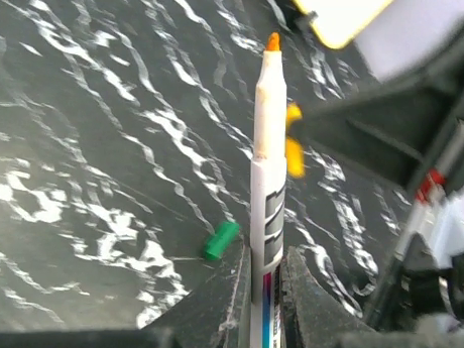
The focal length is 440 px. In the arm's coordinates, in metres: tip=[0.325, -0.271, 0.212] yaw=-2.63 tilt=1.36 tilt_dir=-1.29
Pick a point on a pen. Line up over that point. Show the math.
Pen: at (268, 135)
Going straight down, the gripper lands at: (46, 307)
Offset right in the image ≈ -0.033 m, ignoring height (the point only appears right of the landing spot because of the viewpoint)
Offset up in the image ≈ 0.019 m
Image right, in the arm's axes = (cos(yaw), sin(yaw)) = (cos(-2.63), sin(-2.63)) = (-0.872, -0.490)
Image up, in the arm's axes = (-sin(yaw), cos(yaw)) = (0.490, -0.872)
Move = offset right × image right + offset up × image up = -0.033 × (-0.872, -0.490) + 0.019 × (0.490, -0.872) = (0.038, 0.000) m
Goal = tip + move = (0.325, -0.271) + (0.038, 0.000) = (0.363, -0.271) m
Distance to move = √(0.038² + 0.000²) = 0.038 m
Lined up already (within 0.02 m)? 0.038 ≥ 0.02, so no
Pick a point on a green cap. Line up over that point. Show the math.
Green cap: at (227, 230)
Going straight down, the gripper lands at: (46, 307)
Offset right in the image ≈ 0.135 m
Offset up in the image ≈ 0.081 m
Image right, in the arm's axes = (cos(yaw), sin(yaw)) = (cos(-2.63), sin(-2.63)) = (-0.872, -0.490)
Image up, in the arm's axes = (-sin(yaw), cos(yaw)) = (0.490, -0.872)
Move = offset right × image right + offset up × image up = 0.135 × (-0.872, -0.490) + 0.081 × (0.490, -0.872) = (-0.078, -0.137) m
Goal = tip + move = (0.325, -0.271) + (-0.078, -0.137) = (0.247, -0.408) m
Distance to move = √((-0.078)² + (-0.137)²) = 0.158 m
Lined up already (within 0.02 m)? 0.158 ≥ 0.02, so no
